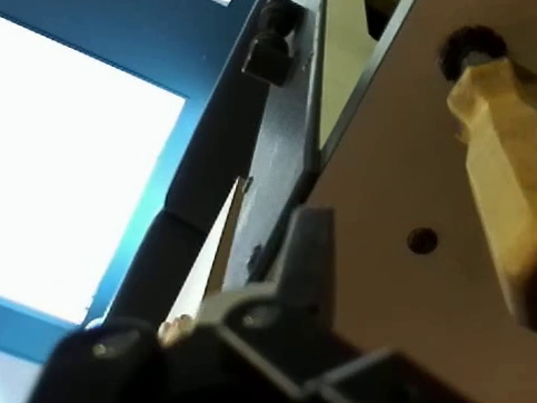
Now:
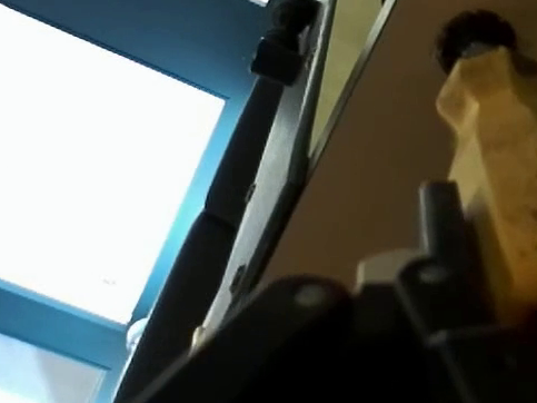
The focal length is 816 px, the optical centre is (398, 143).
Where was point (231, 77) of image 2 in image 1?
[192, 76]
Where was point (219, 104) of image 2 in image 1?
[180, 103]
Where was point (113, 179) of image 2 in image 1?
[70, 177]
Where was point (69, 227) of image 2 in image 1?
[23, 225]
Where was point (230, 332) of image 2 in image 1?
on the gripper
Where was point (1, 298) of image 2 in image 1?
out of view
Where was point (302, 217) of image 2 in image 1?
[316, 202]
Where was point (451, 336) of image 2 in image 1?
on the gripper
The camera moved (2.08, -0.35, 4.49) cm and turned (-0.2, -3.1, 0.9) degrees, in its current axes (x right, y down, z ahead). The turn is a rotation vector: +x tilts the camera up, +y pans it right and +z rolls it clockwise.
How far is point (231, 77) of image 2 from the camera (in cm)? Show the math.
In image 1: (192, 76)
Lens distortion: small
Corrected for the turn = (192, 76) rotated by (0.2, 3.1, -0.9) degrees = (237, 77)
Shift in x = 237 - 231 = 6 px, too small to triangulate
Depth by eye ~ 405.6 cm
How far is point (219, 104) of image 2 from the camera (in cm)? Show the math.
In image 1: (180, 103)
Lens distortion: small
Corrected for the turn = (180, 103) rotated by (0.2, 3.1, -0.9) degrees = (226, 104)
Shift in x = 226 - 219 = 7 px, too small to triangulate
Depth by eye ~ 412.5 cm
